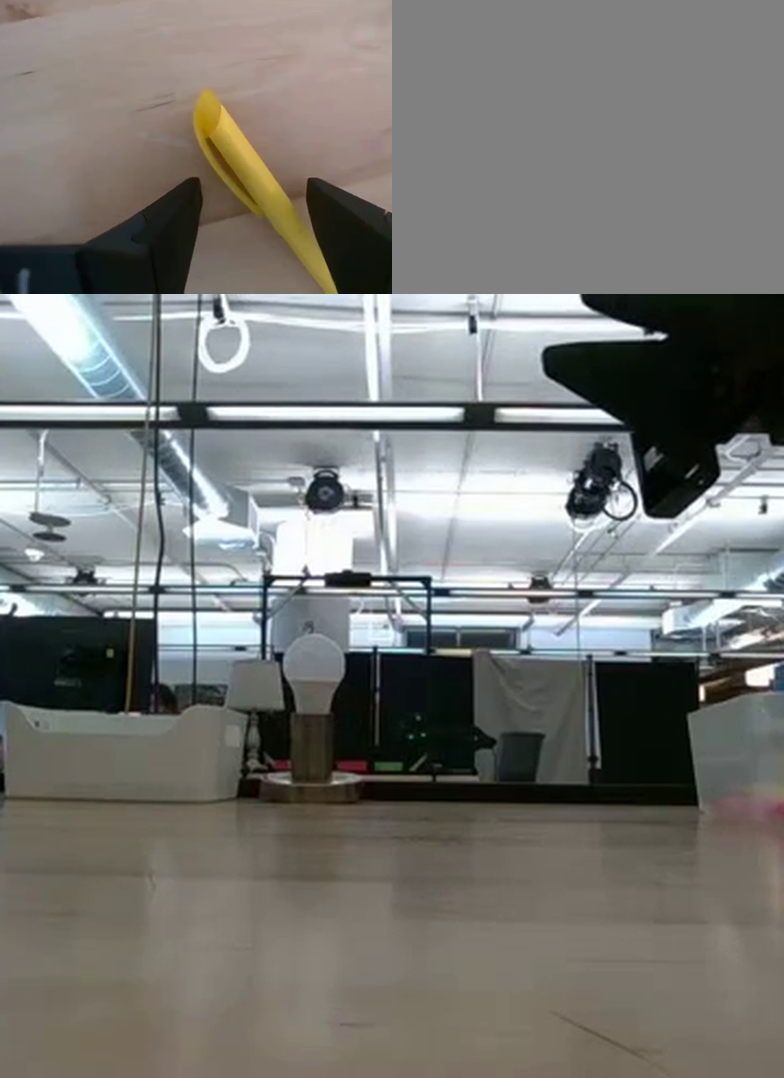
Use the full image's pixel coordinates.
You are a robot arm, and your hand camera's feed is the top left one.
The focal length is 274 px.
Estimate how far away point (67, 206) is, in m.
0.099
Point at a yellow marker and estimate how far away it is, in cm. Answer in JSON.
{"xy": [245, 171], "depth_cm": 9.6}
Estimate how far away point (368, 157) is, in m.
0.111
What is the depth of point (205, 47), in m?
0.099
